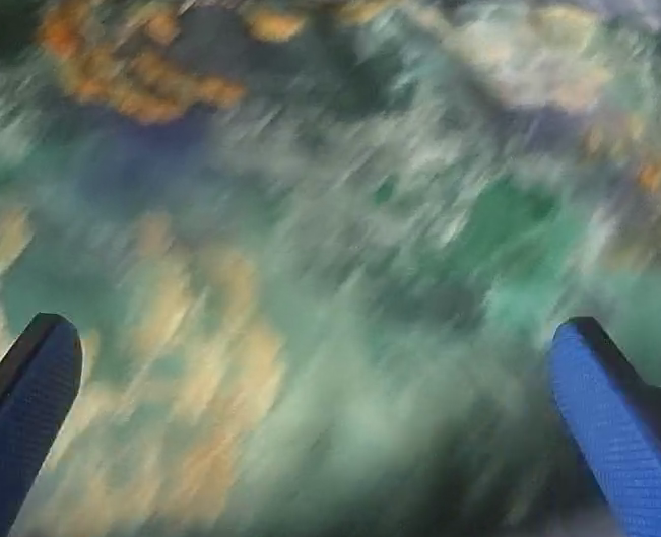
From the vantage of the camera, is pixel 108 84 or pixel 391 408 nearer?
pixel 391 408

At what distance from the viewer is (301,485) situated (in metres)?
0.161

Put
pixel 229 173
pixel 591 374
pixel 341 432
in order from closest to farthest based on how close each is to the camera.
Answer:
pixel 591 374 < pixel 341 432 < pixel 229 173

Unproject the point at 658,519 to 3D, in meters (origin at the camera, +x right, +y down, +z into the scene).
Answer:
(0.043, 0.035, 0.072)

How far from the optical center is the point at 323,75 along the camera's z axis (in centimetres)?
25.9

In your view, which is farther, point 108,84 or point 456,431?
point 108,84

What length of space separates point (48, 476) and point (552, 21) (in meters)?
0.314

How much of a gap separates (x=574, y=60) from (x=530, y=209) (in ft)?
0.410

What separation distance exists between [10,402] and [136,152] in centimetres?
14.9

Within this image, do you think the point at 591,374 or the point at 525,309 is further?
the point at 525,309

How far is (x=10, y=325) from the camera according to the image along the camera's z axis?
0.548 ft

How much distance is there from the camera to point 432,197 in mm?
219

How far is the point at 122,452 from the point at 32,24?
19.9 cm

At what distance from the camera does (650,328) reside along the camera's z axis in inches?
7.40

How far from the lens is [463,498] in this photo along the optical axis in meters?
0.170

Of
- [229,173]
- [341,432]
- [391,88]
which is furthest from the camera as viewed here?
[391,88]

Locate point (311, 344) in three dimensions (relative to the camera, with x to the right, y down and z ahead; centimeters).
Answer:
(-0.5, 2.2, 17.9)

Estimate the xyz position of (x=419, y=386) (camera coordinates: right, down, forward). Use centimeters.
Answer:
(2.5, 3.3, 17.4)

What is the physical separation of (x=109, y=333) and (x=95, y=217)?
4.4 centimetres

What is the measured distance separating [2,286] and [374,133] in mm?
147

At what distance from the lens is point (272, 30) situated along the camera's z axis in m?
0.274

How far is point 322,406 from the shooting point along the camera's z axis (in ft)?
0.556

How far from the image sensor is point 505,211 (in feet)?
0.713
